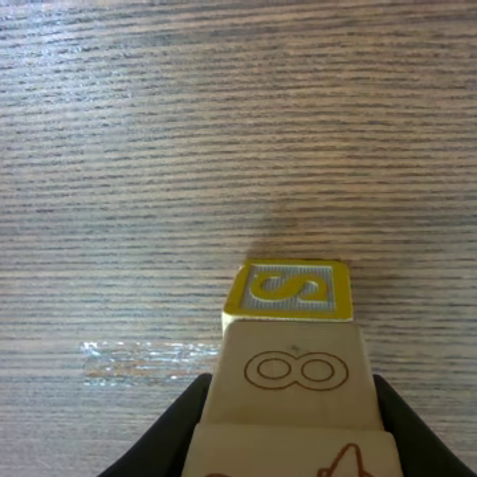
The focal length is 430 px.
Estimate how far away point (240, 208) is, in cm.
11.9
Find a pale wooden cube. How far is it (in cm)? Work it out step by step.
Location: (235, 451)
Edge pixels: (188, 450), (395, 450)
Apparent span = 395 − 188 = 207 px
Actual span ≈ 3.1 cm
Distance from the camera = focal length × actual span ÷ apparent span = 430 × 3.1 ÷ 207 = 6.4 cm
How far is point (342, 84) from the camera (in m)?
0.10
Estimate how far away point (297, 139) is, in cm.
11.0
